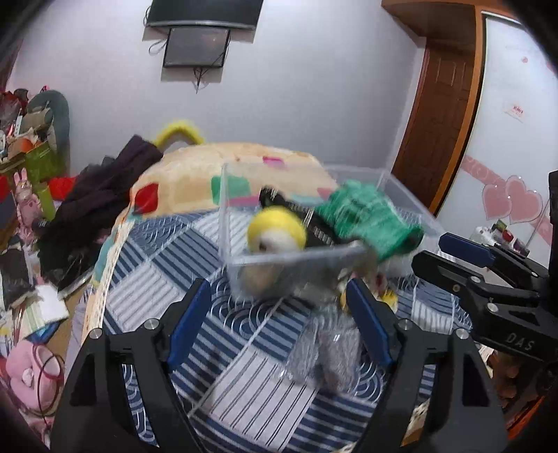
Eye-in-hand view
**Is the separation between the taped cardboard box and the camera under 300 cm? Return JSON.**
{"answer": null}

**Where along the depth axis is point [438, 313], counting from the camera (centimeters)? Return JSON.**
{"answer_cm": 21}

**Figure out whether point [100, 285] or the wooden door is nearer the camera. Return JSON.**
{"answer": "point [100, 285]"}

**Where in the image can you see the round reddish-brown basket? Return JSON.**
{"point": null}

